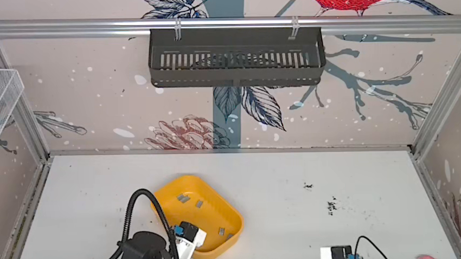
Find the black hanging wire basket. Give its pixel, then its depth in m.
(211, 58), 1.074 m
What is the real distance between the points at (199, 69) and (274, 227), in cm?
47.3
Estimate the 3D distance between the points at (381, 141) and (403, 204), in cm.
25.0
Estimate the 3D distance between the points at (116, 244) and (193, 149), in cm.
68.8
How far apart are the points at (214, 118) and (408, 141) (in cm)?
62.5
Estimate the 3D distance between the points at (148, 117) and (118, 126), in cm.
10.5
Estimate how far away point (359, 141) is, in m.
1.255
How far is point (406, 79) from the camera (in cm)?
108.8
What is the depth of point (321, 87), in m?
1.113
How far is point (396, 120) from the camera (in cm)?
119.6
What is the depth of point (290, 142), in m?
1.252
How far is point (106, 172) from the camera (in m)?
1.198
